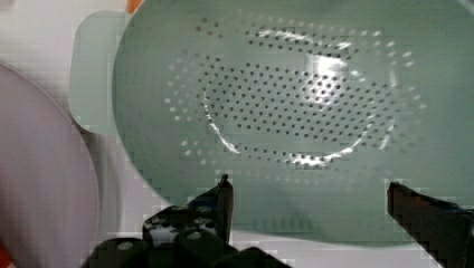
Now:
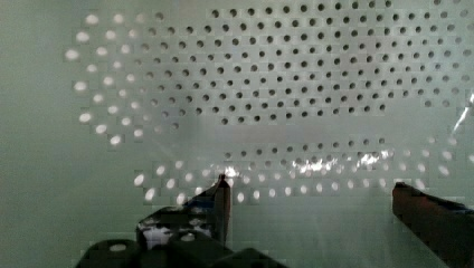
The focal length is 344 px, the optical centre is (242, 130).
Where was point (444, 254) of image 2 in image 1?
on the gripper
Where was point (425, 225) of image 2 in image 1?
on the gripper
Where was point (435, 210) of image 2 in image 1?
on the gripper
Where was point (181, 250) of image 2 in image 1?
on the gripper
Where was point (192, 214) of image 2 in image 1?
on the gripper
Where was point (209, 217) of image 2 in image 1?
on the gripper
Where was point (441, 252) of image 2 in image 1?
on the gripper
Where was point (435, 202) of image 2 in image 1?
on the gripper
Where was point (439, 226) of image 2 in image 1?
on the gripper
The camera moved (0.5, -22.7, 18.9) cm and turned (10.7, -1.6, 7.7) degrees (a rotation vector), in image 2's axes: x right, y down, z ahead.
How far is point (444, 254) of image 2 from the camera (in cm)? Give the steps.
Same point in image 1: it moves with the camera, so can't triangulate
Depth ≈ 13.0 cm
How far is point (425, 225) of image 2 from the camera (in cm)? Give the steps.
Same point in image 1: it moves with the camera, so can't triangulate
Depth ≈ 14.4 cm
